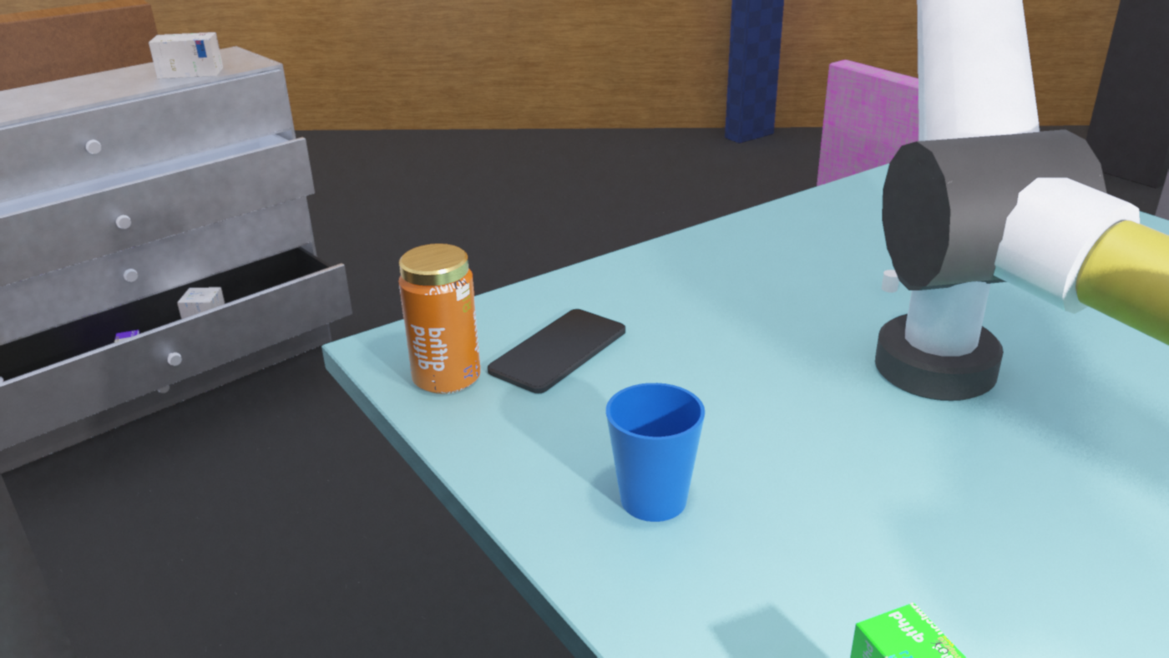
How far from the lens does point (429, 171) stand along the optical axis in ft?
11.851

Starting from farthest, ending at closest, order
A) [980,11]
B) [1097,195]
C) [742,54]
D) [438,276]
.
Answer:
[742,54] > [438,276] > [980,11] > [1097,195]

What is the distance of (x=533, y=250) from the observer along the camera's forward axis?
299.3 cm

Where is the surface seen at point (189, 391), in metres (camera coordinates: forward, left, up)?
(2.290, 0.943, -0.148)

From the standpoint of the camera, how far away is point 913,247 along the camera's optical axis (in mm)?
551

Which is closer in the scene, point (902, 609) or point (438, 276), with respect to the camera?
point (902, 609)

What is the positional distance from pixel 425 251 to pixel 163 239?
1.495m

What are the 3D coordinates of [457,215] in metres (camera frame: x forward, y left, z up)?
(3.247, 0.431, 0.386)

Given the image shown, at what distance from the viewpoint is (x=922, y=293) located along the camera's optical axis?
0.841 metres

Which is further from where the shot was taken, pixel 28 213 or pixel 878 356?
pixel 28 213

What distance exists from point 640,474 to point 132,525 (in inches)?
61.82

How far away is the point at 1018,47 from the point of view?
0.593 meters

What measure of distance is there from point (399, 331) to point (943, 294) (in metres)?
0.524

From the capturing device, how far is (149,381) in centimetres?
204.9

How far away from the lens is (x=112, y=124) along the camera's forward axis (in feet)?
6.424

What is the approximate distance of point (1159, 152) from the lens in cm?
326.1

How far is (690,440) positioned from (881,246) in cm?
55.3
